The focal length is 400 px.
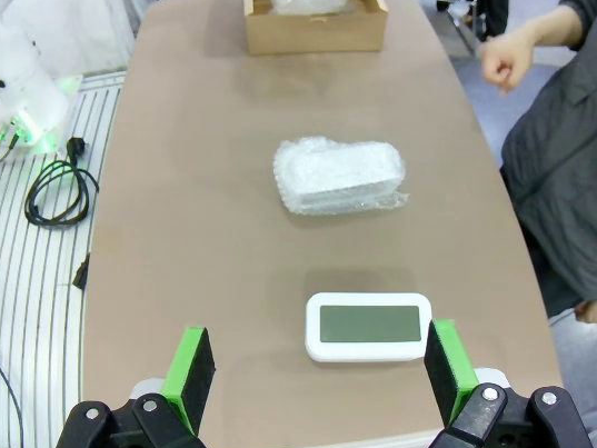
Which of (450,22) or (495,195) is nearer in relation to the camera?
(495,195)

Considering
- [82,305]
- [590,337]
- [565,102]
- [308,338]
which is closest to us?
[308,338]

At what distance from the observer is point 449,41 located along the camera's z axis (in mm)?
2120

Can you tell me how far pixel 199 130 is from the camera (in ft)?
1.951

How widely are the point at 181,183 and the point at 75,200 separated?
0.933ft

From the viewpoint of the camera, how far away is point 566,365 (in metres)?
1.263

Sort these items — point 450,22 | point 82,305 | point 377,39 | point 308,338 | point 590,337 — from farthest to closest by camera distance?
point 450,22 → point 590,337 → point 377,39 → point 82,305 → point 308,338

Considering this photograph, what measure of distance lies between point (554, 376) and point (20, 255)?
0.888 metres

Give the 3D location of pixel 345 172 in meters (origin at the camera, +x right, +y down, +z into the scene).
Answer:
(0.054, -0.059, 0.465)

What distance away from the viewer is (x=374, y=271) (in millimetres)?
492

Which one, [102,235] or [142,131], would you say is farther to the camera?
[142,131]

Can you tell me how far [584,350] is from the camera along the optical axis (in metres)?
1.284

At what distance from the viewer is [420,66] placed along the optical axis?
672 millimetres

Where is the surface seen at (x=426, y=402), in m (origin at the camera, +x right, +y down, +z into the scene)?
(0.144, 0.204, 0.416)

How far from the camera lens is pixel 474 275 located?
1.604ft

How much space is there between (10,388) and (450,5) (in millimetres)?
2940

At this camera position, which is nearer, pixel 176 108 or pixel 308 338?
pixel 308 338

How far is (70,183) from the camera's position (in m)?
0.707

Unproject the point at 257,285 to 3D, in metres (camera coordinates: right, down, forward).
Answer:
(-0.050, 0.073, 0.484)

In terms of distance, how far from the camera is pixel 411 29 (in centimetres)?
72.7

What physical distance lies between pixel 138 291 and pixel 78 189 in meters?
0.348

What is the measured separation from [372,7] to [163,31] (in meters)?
0.411

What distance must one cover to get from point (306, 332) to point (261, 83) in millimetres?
420
